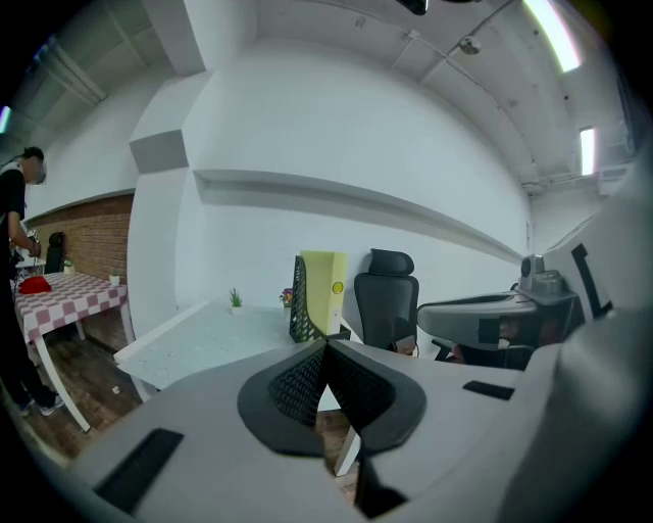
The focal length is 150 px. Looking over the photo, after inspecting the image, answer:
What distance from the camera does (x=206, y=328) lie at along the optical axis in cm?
48.6

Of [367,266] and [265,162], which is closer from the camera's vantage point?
[265,162]

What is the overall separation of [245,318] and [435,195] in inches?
56.43

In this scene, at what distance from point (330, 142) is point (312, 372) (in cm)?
100.9

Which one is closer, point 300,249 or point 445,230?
point 300,249

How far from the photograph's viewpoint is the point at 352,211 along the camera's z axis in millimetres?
971

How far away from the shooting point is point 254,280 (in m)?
0.856

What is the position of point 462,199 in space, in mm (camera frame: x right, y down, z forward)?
(1198, -554, 1031)

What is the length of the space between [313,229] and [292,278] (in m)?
0.324

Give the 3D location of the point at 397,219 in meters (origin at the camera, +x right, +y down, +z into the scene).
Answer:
(0.527, -0.323, 1.055)

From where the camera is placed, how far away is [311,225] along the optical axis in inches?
36.08

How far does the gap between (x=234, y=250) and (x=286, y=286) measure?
37.4 centimetres

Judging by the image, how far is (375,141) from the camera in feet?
2.673

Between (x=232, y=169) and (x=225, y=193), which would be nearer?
(x=232, y=169)

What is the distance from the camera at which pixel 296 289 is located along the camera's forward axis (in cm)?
54.1

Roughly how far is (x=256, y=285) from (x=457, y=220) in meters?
1.581

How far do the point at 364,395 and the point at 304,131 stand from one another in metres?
1.050

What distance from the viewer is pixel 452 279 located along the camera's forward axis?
4.095 ft

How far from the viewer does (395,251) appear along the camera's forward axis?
1009mm

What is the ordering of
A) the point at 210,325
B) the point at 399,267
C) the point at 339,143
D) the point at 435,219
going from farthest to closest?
the point at 435,219 > the point at 399,267 > the point at 339,143 > the point at 210,325

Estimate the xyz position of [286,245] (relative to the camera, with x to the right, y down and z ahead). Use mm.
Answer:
(-235, -101, 888)

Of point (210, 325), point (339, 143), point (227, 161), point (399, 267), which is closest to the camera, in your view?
point (210, 325)

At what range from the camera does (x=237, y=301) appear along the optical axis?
660 mm
